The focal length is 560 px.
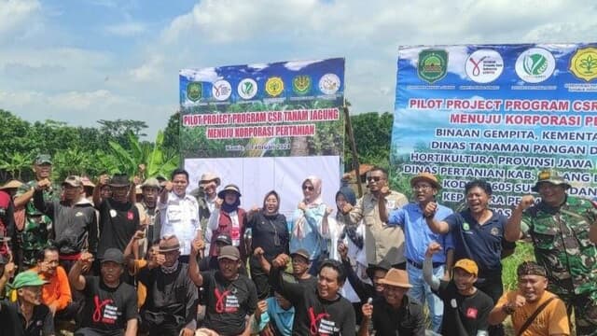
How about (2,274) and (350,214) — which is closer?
(2,274)

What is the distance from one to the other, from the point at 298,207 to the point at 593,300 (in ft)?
9.27

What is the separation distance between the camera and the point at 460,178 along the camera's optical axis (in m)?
6.44

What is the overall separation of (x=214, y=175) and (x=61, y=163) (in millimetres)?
26858

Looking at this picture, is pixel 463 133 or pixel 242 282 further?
pixel 463 133

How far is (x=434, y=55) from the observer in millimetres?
6469

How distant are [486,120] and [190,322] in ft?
12.5

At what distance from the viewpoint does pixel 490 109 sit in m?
6.26

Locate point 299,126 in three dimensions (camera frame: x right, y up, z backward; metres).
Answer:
(0.02, 0.54, -7.40)

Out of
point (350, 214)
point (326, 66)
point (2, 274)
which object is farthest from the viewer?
point (326, 66)

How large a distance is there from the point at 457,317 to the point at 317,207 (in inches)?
78.0

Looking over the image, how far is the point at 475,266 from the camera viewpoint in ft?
14.5

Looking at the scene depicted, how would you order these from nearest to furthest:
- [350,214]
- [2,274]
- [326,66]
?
[2,274]
[350,214]
[326,66]

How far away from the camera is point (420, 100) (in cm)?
656

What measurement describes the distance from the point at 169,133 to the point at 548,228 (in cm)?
5360

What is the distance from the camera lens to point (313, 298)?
450 centimetres

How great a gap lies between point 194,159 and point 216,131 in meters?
0.57

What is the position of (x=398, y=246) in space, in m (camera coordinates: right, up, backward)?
(0.98, -0.77, -5.50)

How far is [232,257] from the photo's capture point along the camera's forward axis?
5070 millimetres

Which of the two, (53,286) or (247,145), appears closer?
(53,286)

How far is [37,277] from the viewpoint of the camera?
4.42 metres

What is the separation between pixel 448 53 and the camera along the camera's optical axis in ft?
21.0

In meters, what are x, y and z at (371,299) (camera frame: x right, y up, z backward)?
(0.64, -1.14, -4.91)
